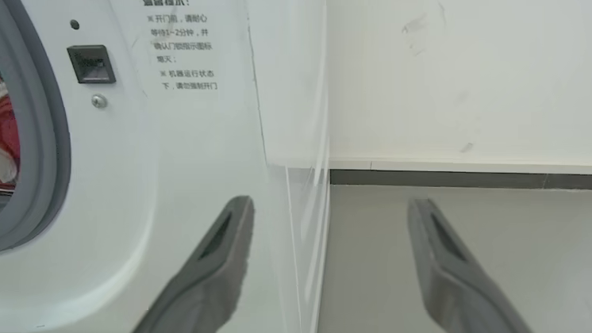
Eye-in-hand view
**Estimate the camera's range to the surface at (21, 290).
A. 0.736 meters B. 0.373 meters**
B.

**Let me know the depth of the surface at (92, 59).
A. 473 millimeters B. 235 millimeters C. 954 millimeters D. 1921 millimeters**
B.

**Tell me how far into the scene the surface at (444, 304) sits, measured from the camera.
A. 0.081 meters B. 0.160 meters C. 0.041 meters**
A.

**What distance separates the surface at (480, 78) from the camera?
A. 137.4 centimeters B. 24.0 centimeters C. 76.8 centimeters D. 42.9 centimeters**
C.

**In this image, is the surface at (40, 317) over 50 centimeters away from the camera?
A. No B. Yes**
A.

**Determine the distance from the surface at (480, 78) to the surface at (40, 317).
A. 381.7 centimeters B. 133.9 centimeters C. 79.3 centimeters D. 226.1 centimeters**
C.

